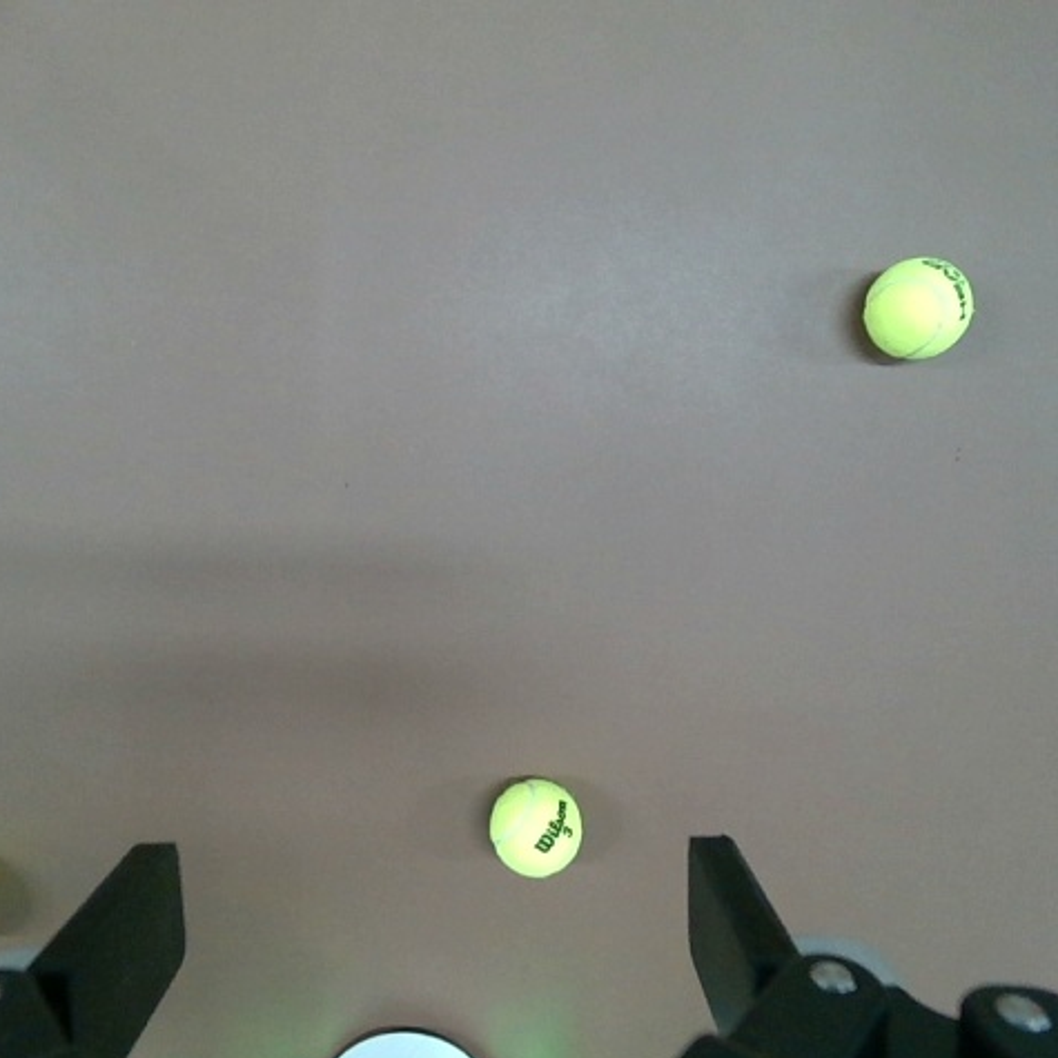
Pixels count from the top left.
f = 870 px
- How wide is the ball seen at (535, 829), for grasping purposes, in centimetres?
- Roughly 7.0 cm.
